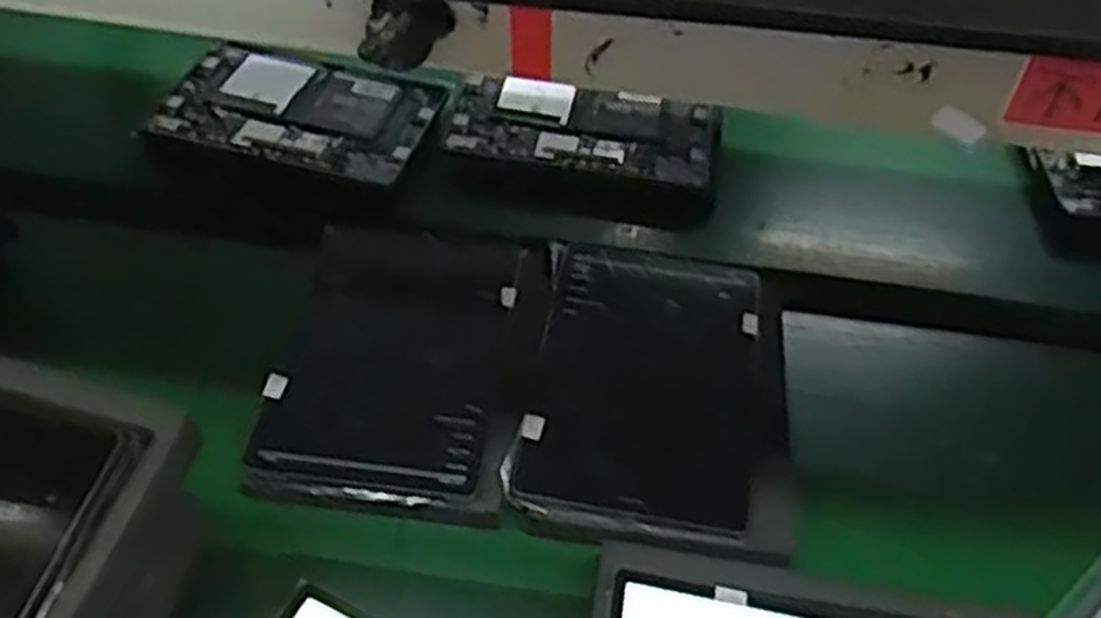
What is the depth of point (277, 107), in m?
0.999
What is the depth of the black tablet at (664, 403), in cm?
79.4
